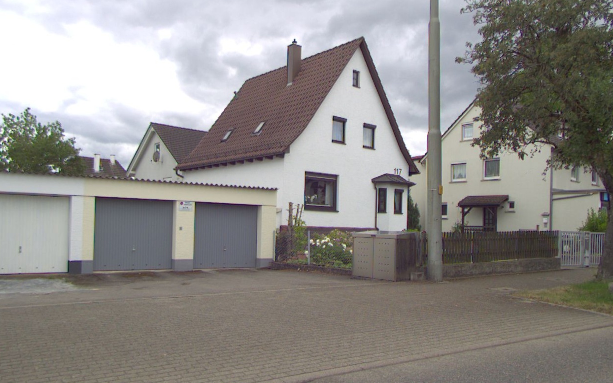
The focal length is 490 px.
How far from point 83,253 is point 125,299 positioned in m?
6.36

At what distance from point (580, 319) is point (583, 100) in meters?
5.69

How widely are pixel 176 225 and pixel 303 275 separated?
466 centimetres

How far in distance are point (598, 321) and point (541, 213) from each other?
2391 cm

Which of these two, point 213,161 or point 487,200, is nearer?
point 213,161

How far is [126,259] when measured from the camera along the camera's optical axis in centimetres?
1416

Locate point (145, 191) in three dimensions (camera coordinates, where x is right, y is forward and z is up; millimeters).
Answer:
(-4899, 14308, 2)

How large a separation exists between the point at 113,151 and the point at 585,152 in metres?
59.5

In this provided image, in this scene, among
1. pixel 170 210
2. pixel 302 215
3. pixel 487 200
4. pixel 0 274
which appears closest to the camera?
pixel 0 274

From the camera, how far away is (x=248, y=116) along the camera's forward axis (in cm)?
2529

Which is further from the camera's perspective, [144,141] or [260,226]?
[144,141]

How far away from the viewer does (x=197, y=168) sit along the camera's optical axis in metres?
25.5

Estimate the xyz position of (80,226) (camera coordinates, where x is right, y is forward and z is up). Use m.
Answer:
(-6.42, 13.19, -0.96)

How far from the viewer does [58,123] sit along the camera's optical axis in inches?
1740

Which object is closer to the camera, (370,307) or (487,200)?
(370,307)

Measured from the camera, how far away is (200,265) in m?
15.5

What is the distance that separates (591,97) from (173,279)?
10.7 metres

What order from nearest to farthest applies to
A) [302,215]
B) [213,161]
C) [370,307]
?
[370,307] < [302,215] < [213,161]

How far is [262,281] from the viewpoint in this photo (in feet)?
38.5

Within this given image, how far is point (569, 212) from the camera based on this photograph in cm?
2936

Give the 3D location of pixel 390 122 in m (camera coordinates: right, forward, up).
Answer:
(4.18, 25.27, 3.32)

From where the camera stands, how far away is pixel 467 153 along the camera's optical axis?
34.2 m

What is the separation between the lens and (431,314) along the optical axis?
25.9 feet
